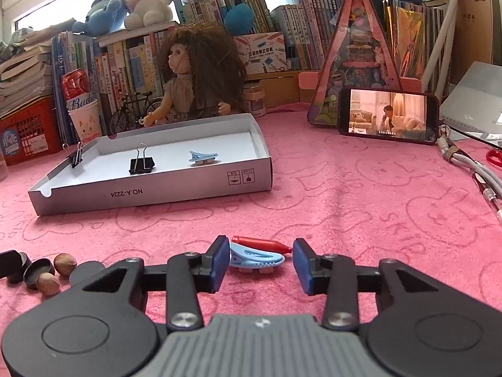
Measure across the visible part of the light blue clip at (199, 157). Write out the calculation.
Physical size ≈ 3.2 cm
Edges: (191, 157), (214, 159)
Apparent size = sqrt((214 - 191)^2 + (159 - 157)^2) = 23 px
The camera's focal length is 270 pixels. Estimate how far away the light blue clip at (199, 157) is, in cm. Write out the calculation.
Depth = focal length * physical size / apparent size = 270 * 3.2 / 23 = 37.6 cm
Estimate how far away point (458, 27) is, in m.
0.496
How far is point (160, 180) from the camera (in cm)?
25.5
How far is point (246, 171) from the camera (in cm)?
26.5
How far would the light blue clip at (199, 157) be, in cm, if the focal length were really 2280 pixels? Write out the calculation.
Depth = focal length * physical size / apparent size = 2280 * 3.2 / 23 = 317.2 cm
